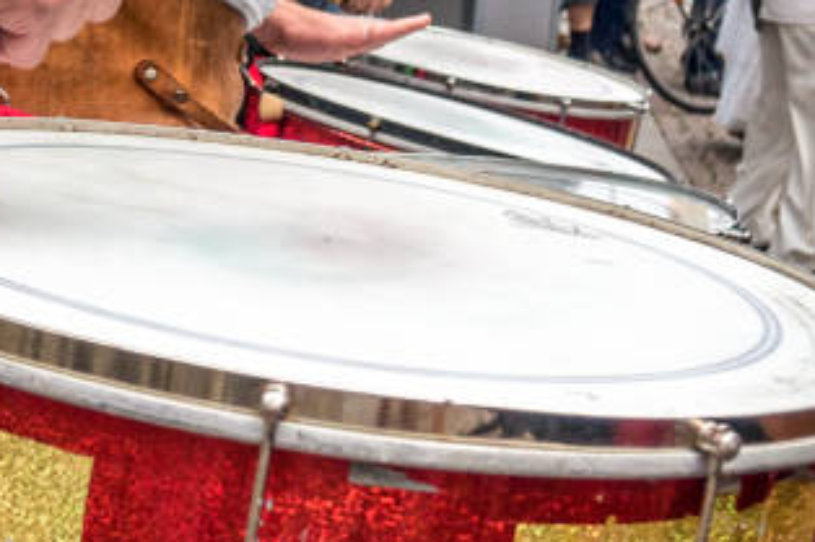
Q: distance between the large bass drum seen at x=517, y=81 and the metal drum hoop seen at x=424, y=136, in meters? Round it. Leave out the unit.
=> 0.7
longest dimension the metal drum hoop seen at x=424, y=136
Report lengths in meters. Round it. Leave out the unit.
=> 0.5
